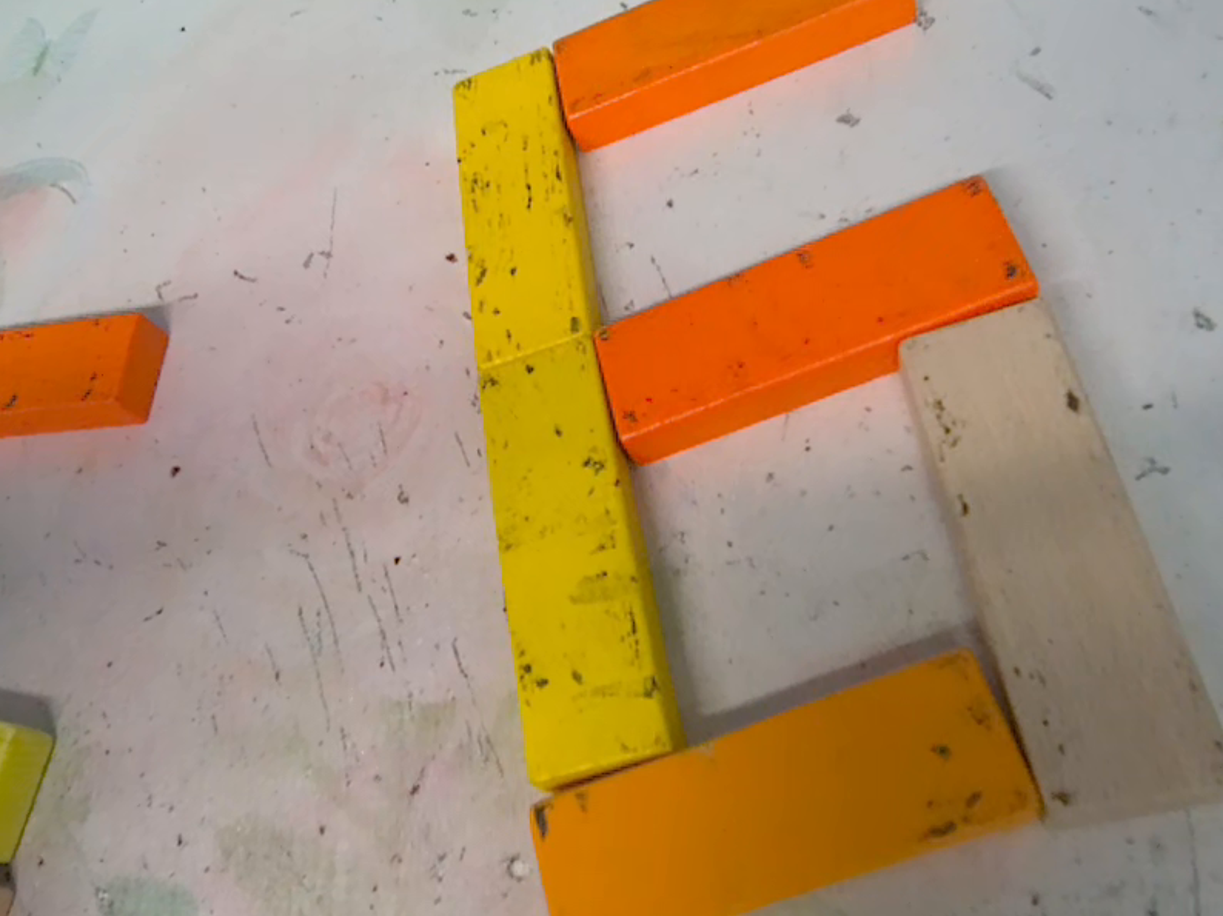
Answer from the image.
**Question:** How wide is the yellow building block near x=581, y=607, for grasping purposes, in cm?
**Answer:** Approximately 3.1 centimeters

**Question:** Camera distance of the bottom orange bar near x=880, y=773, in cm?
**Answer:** Approximately 18.2 centimeters

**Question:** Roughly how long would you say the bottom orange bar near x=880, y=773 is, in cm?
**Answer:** Approximately 8.6 centimeters

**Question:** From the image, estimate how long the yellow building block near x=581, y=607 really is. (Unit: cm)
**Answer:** Approximately 9.0 centimeters

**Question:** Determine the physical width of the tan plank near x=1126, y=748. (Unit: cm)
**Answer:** Approximately 3.0 centimeters

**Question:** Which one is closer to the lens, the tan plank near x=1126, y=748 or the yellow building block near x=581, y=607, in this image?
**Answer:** The tan plank

